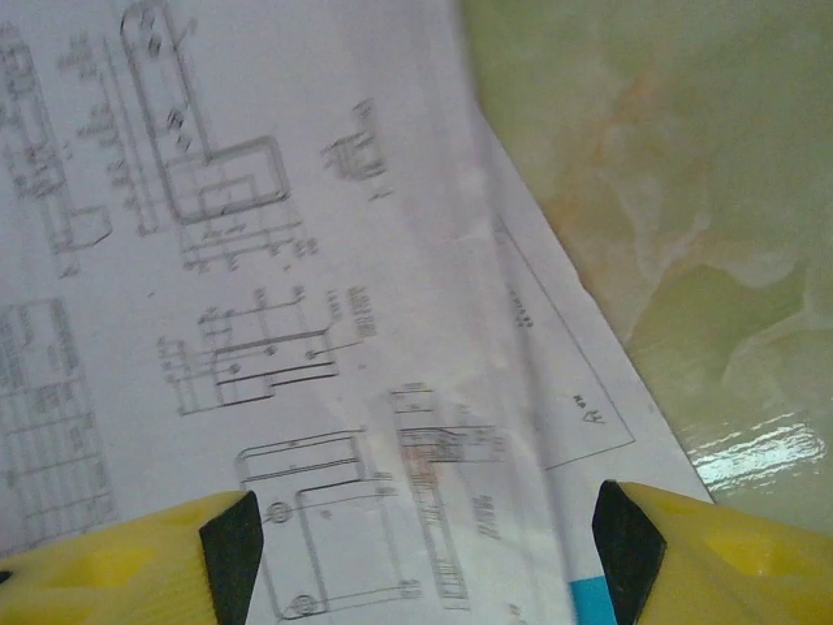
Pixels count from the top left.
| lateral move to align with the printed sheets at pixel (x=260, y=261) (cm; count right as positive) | -6 |
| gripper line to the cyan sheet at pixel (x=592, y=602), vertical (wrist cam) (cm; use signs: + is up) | -9 |
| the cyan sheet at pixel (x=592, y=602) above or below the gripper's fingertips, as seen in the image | below |
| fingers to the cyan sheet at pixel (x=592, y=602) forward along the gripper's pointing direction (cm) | 5 |
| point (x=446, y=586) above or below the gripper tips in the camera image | below |
